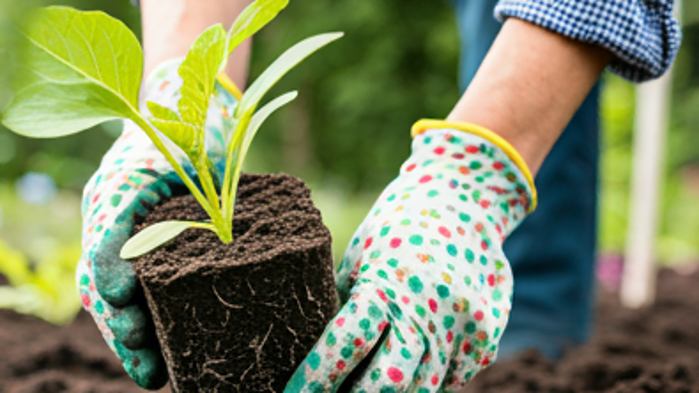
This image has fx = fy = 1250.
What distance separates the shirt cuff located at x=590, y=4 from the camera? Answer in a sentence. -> The shirt cuff located at x=590, y=4 sits 663 millimetres from the camera.
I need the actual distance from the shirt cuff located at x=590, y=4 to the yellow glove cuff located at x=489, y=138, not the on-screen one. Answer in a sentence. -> Taking depth into account, the shirt cuff located at x=590, y=4 and the yellow glove cuff located at x=489, y=138 are 87 millimetres apart.
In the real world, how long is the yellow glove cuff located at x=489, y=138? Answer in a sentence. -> In the real world, the longest dimension of the yellow glove cuff located at x=489, y=138 is about 70 millimetres.
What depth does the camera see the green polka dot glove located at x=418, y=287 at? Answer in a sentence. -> The z-distance from the camera to the green polka dot glove located at x=418, y=287 is 645 millimetres.
